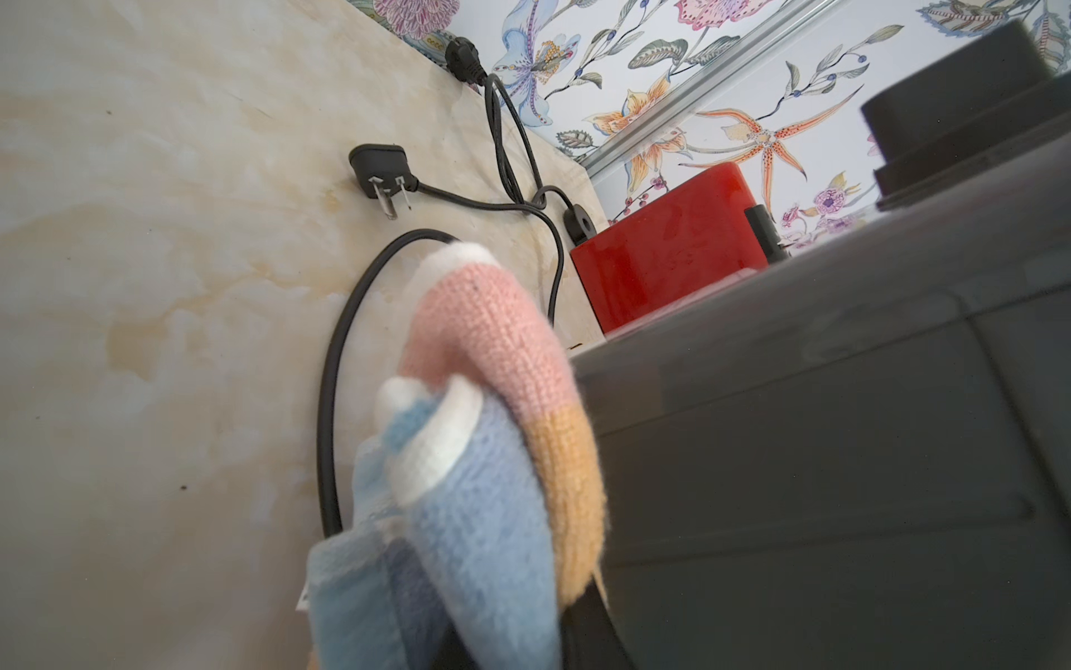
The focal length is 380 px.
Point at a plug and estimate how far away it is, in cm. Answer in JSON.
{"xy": [377, 161], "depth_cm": 21.5}
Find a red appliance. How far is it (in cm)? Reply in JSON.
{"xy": [675, 247], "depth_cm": 41.6}
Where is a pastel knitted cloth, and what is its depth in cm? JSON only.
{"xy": [481, 333], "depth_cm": 6.4}
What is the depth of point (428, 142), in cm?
31.1
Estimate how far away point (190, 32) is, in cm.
18.1
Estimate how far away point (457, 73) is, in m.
0.40
